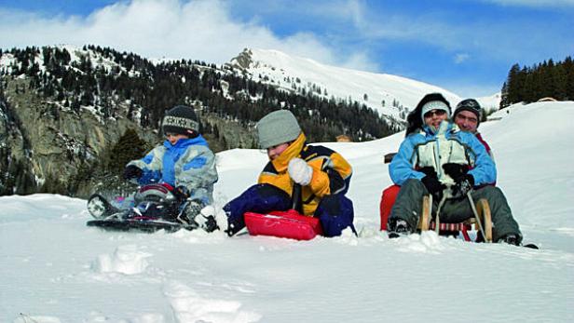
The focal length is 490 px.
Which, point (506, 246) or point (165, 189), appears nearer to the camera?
point (506, 246)

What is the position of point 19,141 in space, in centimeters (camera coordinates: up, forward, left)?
(330, 7869, 4313)

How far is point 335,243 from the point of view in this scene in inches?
118

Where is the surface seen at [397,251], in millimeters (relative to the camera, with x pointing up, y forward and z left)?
(-490, 2648, -598)

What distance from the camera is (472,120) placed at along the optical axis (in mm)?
4980

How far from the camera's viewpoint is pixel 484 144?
14.8 feet

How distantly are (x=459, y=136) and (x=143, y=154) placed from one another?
130 ft

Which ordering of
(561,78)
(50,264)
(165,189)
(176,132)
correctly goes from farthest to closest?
(561,78) → (176,132) → (165,189) → (50,264)

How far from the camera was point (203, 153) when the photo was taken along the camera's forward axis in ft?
15.5

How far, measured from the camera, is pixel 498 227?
3.62 m

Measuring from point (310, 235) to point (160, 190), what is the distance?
1575 millimetres

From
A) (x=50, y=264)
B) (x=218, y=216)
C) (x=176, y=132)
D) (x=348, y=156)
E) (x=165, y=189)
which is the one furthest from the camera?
(x=348, y=156)

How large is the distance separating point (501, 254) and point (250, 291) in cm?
145

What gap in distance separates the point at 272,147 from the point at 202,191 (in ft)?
3.29

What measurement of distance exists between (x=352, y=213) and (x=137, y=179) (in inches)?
98.1

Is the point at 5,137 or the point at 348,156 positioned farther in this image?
the point at 5,137

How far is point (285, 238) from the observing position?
3311 millimetres

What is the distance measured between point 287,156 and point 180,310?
228cm

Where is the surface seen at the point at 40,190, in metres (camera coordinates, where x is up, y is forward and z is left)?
(-1.51, 25.47, 12.84)

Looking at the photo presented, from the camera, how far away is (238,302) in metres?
1.71

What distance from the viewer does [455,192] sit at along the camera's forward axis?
158 inches

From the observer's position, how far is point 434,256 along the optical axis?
2.51 meters

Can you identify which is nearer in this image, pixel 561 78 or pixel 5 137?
pixel 561 78
